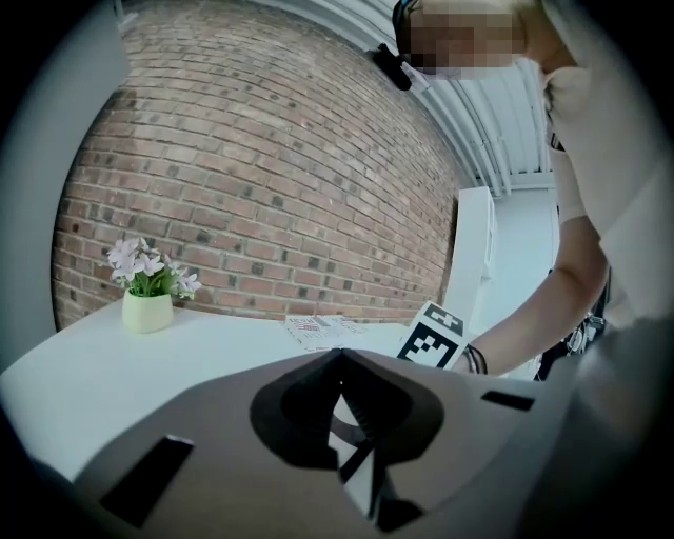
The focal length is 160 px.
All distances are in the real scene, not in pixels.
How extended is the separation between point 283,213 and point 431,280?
109.1 cm

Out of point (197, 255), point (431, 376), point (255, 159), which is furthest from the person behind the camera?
point (255, 159)

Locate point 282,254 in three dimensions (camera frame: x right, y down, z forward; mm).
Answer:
(-187, -52, 534)

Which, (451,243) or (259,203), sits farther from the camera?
(451,243)

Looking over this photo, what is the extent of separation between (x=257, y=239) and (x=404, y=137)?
106.1cm

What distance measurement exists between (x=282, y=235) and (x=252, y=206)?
13.9 cm

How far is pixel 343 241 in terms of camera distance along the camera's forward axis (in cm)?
65.6

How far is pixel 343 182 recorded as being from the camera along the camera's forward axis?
0.62 meters

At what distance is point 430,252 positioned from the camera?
1030 millimetres

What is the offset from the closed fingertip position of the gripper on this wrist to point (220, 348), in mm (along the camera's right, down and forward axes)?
(-260, 121, 169)

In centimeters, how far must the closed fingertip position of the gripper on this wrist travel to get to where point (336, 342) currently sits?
37.4

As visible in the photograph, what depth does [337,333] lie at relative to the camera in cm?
46.5

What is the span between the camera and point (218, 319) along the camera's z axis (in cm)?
40.3

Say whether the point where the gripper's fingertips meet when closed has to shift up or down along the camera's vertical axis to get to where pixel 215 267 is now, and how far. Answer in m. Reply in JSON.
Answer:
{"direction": "up", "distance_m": 0.058}

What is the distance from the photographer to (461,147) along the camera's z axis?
120.1 cm

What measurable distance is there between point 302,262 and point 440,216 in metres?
1.12

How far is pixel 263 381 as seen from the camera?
0.06 meters

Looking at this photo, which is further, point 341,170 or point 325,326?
point 341,170

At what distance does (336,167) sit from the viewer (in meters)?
0.59

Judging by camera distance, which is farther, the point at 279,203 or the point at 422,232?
the point at 422,232

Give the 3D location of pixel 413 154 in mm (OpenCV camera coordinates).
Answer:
(500, -751, 840)

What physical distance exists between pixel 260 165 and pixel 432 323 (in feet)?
2.04

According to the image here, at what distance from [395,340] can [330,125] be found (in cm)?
95.6

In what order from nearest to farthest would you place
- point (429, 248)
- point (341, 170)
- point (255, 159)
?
point (255, 159) → point (341, 170) → point (429, 248)

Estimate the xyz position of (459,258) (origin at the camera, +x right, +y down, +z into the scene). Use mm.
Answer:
(970, -85, 1066)

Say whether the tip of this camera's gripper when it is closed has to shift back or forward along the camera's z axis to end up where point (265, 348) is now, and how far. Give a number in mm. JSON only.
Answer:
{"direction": "forward", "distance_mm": 234}

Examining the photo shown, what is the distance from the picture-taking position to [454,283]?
3.510 feet
